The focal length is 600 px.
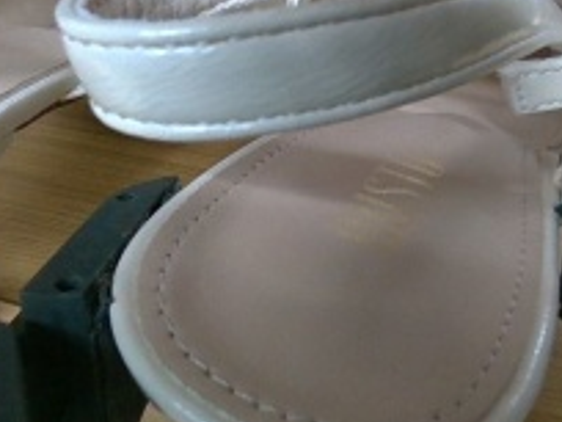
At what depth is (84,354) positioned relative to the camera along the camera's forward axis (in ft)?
0.240

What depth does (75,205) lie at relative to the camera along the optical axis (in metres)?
0.174

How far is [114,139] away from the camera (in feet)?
0.620

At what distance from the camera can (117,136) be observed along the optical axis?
0.623 feet

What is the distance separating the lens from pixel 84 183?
0.586 ft

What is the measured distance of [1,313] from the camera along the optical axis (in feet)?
0.474

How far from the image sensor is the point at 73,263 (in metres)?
0.079

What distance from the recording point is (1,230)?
0.170m

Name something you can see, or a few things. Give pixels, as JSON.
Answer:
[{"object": "cream leather strappy sandal", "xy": [362, 263]}]

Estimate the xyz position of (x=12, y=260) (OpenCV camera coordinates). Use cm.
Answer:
(-7.0, 1.3, 16.3)
